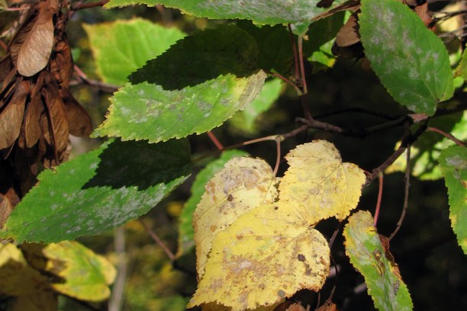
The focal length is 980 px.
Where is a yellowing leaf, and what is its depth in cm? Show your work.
Pixel: (263, 258)
Edge pixels: (190, 301), (321, 234)
Span in pixels = √((321 − 190)² + (301 − 234)²) = 147 px
Physical span ≈ 5.0 cm
Depth = focal length × physical span ÷ span in pixels = 980 × 5.0 ÷ 147 = 33.3 cm
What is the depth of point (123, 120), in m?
0.356
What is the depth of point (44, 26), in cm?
38.5
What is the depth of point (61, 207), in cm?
37.6
